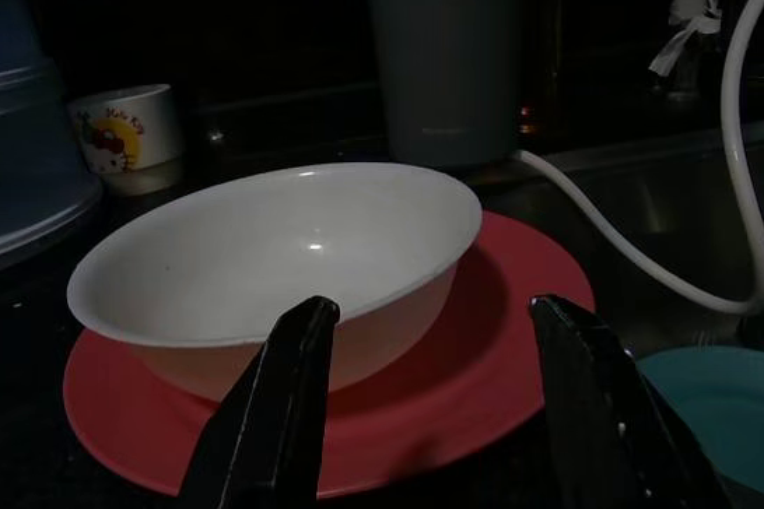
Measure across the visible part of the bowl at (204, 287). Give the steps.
True size: about 13.2 cm
Edge pixels: (67, 299), (455, 266)
Apparent size = sqrt((455 - 67)^2 + (299 - 266)^2) = 389 px
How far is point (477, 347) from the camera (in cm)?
22.2
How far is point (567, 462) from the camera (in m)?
0.087
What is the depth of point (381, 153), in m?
0.514
